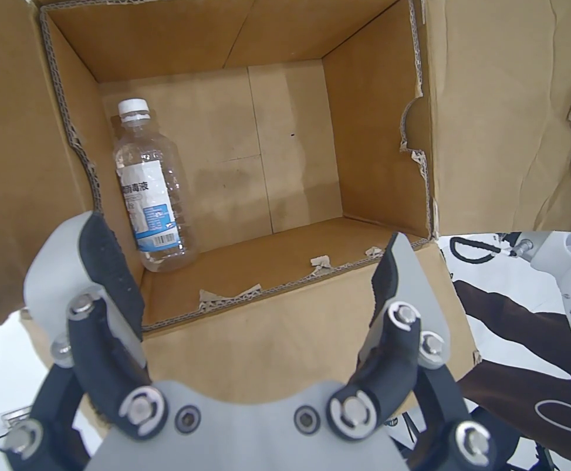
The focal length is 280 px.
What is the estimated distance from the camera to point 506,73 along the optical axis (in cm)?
24.8

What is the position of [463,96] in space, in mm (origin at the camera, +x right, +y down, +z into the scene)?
(162, -126, 261)

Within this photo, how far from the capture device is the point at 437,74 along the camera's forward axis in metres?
0.256

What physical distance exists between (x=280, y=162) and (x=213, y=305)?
0.225 m

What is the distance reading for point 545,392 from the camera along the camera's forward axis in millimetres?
891

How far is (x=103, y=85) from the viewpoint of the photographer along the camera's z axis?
281 millimetres

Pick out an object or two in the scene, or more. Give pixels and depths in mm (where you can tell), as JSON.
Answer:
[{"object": "clear bottle", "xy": [152, 190]}, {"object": "cardboard box", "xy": [378, 143], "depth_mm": 329}]

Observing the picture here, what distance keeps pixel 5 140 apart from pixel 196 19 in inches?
6.74

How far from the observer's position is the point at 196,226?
1.164 ft

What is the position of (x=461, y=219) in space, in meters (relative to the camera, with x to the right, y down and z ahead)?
(0.173, -0.016, 0.293)

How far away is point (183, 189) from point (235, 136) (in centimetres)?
9.7

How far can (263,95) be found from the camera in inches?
13.96

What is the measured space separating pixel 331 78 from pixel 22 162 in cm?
35.7

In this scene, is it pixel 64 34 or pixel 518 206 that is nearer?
pixel 64 34

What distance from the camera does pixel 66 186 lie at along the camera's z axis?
16.0 cm

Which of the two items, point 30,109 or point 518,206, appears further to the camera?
point 518,206

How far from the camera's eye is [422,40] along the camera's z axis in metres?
0.251

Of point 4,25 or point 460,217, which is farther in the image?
point 460,217
